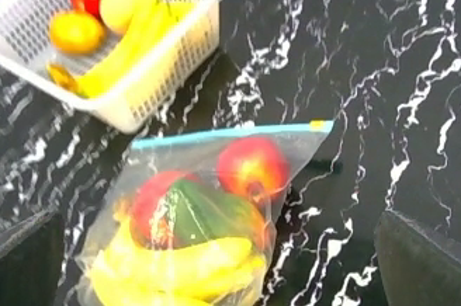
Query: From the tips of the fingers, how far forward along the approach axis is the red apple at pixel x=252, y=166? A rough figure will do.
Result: 10 inches
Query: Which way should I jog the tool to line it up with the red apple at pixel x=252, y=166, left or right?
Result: right
